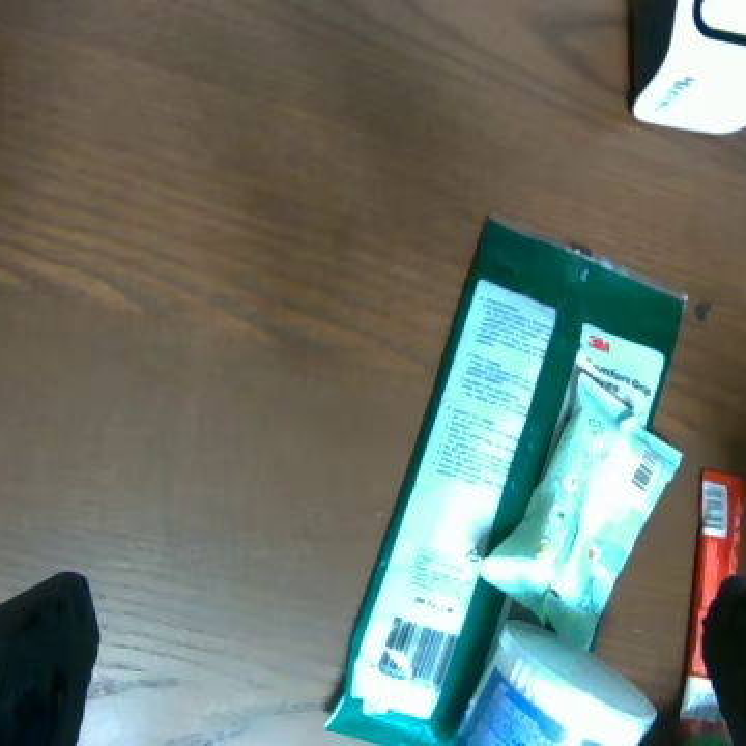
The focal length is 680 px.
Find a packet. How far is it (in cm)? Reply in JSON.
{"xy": [558, 560], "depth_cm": 35.2}
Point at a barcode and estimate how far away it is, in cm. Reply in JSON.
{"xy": [419, 645], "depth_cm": 36.0}
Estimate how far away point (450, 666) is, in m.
0.360
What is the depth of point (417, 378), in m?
0.393
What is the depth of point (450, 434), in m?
0.381
